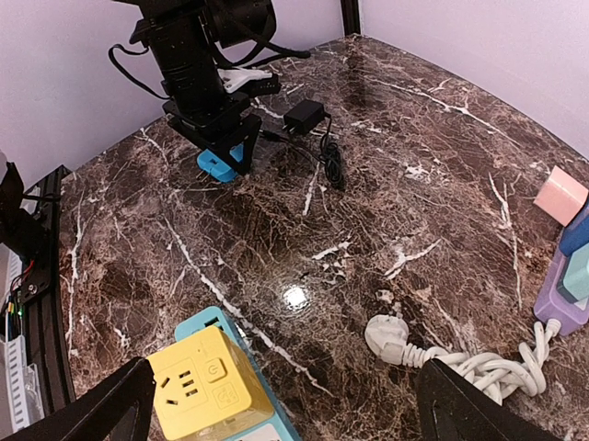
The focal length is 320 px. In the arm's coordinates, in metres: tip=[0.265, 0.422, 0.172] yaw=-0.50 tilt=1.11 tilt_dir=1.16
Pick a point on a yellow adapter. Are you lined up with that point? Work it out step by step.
Yellow adapter: pixel (212, 399)
Where the gripper would land if it went straight down: (322, 409)
Gap right in the image ≈ -0.055 m
Gap up in the image ≈ -0.001 m
Image right, in the arm's axes = (cos(yaw), sin(yaw)) = (cos(-0.50), sin(-0.50)) = (0.878, -0.479)
Image up, in the arm's axes = (-sin(yaw), cos(yaw)) = (0.479, 0.878)
Move = gap right × image right + gap up × image up = -0.055 × (0.878, -0.479) + (-0.001) × (0.479, 0.878) = (-0.049, 0.025) m
Goal = tip + move = (0.265, 0.422) + (-0.049, 0.025) = (0.216, 0.447) m
Distance to move = √((-0.049)² + 0.025²) = 0.055 m
Lined up (within 0.02 m)? 0.055 ≥ 0.02, so no
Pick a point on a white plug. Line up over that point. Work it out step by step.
White plug: pixel (387, 333)
Where the gripper would land if it went straight down: (322, 409)
Gap right in the image ≈ 0.054 m
Gap up in the image ≈ 0.051 m
Image right, in the arm's axes = (cos(yaw), sin(yaw)) = (cos(-0.50), sin(-0.50)) = (0.878, -0.479)
Image up, in the arm's axes = (-sin(yaw), cos(yaw)) = (0.479, 0.878)
Move = gap right × image right + gap up × image up = 0.054 × (0.878, -0.479) + 0.051 × (0.479, 0.878) = (0.072, 0.019) m
Goal = tip + move = (0.265, 0.422) + (0.072, 0.019) = (0.337, 0.441) m
Distance to move = √(0.072² + 0.019²) = 0.074 m
Lined up before the move (within 0.02 m)? 0.074 ≥ 0.02, so no
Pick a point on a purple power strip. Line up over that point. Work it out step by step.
Purple power strip: pixel (550, 305)
Where the gripper would land if it went straight down: (322, 409)
Gap right in the image ≈ 0.205 m
Gap up in the image ≈ 0.048 m
Image right, in the arm's axes = (cos(yaw), sin(yaw)) = (cos(-0.50), sin(-0.50)) = (0.878, -0.479)
Image up, in the arm's axes = (-sin(yaw), cos(yaw)) = (0.479, 0.878)
Move = gap right × image right + gap up × image up = 0.205 × (0.878, -0.479) + 0.048 × (0.479, 0.878) = (0.203, -0.056) m
Goal = tip + move = (0.265, 0.422) + (0.203, -0.056) = (0.468, 0.366) m
Distance to move = √(0.203² + (-0.056)²) = 0.211 m
Lined up before the move (within 0.02 m)? 0.211 ≥ 0.02, so no
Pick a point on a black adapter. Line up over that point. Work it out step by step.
Black adapter: pixel (307, 114)
Where the gripper would land if it went straight down: (322, 409)
Gap right in the image ≈ 0.005 m (measured parallel to the ground, though from here the point appears left of the landing spot)
Gap up in the image ≈ 0.347 m
Image right, in the arm's axes = (cos(yaw), sin(yaw)) = (cos(-0.50), sin(-0.50)) = (0.878, -0.479)
Image up, in the arm's axes = (-sin(yaw), cos(yaw)) = (0.479, 0.878)
Move = gap right × image right + gap up × image up = 0.005 × (0.878, -0.479) + 0.347 × (0.479, 0.878) = (0.171, 0.302) m
Goal = tip + move = (0.265, 0.422) + (0.171, 0.302) = (0.436, 0.724) m
Distance to move = √(0.171² + 0.302²) = 0.347 m
Lined up before the move (within 0.02 m)? 0.347 ≥ 0.02, so no
